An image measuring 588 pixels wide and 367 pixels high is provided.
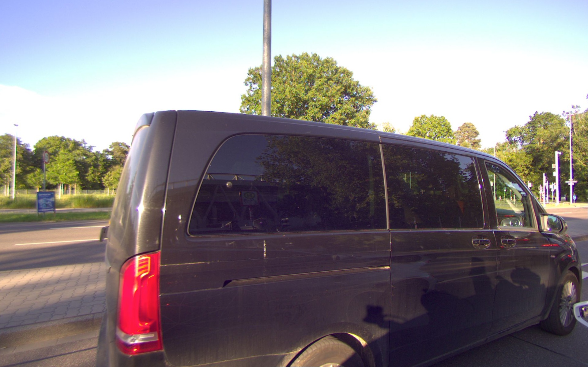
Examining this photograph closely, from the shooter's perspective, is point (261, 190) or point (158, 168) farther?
point (261, 190)

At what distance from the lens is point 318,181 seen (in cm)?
169

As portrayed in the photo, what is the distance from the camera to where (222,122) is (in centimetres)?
144

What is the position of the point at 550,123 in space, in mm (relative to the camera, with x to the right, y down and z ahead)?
(56874, -13402, 67467)

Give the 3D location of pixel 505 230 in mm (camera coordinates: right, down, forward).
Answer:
(1896, 386, 2729)

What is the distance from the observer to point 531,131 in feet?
251

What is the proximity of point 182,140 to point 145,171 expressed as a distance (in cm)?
19

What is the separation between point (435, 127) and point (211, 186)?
82.0 meters

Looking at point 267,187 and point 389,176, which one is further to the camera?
point 389,176

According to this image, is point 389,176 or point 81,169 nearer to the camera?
point 81,169

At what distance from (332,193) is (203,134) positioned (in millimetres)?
761

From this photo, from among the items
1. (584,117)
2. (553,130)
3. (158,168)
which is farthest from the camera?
(553,130)

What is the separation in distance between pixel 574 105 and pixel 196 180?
73.2 metres

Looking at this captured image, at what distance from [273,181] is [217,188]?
0.98 ft

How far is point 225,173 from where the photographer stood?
1393 mm

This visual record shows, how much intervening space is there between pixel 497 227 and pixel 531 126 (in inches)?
3806

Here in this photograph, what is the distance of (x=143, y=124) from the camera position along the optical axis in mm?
1254

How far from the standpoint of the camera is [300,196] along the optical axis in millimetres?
1615

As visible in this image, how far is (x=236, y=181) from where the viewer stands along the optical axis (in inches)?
55.9

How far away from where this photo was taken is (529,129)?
3054 inches

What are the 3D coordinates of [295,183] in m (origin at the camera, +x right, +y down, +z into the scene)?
(-0.01, -0.01, 1.68)

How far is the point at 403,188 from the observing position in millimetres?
1974

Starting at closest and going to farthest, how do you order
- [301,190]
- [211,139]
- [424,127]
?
[211,139]
[301,190]
[424,127]
